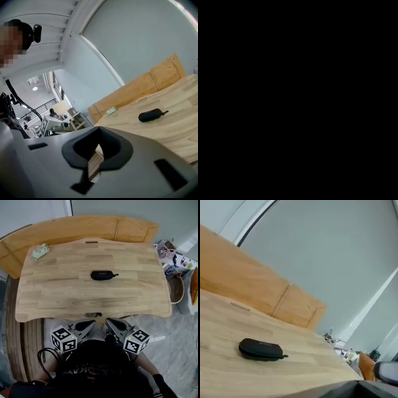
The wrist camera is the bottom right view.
Which is the far one, the case located at [261, 350] or point [396, 348]? -> point [396, 348]
I want to know how far point [326, 284] is from the camera. I need it in centimeters. -> ~122.0 cm
distance the case located at [261, 350] and point [326, 284]
I need it in centimeters. -> ~97.4 cm
Which is more close to camera, point [263, 292] or point [388, 331]? -> point [263, 292]
i need the depth for point [315, 383]
I need it in centimeters. -> ~40.7 cm
Work out how far point [296, 377] is from the camera's viewpoint. I need it in centimeters. -> ~40.6 cm
